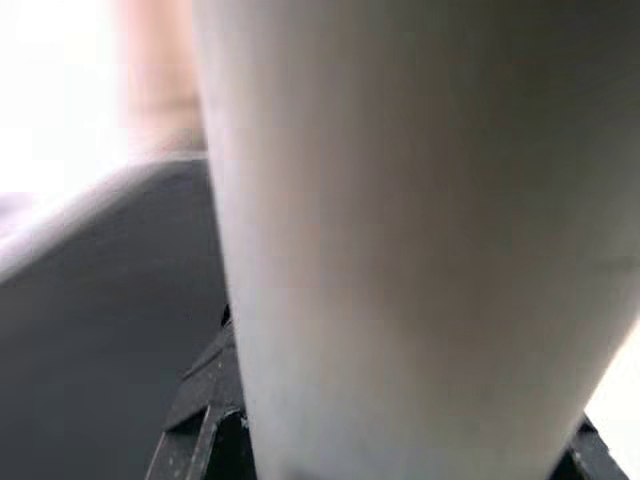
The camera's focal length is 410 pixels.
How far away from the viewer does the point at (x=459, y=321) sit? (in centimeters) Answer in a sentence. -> The camera sees the point at (x=459, y=321) at a depth of 4.6cm.
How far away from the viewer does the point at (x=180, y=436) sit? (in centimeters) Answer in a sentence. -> The camera sees the point at (x=180, y=436) at a depth of 6.1cm.
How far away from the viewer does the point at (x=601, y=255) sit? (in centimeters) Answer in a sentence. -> The camera sees the point at (x=601, y=255) at a depth of 4.4cm.
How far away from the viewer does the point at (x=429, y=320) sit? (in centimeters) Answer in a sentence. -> The camera sees the point at (x=429, y=320) at a depth of 4.7cm.
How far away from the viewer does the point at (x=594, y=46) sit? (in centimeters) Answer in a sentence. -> The camera sees the point at (x=594, y=46) at a depth of 3.7cm.
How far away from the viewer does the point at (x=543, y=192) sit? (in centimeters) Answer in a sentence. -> The camera sees the point at (x=543, y=192) at a depth of 4.1cm.
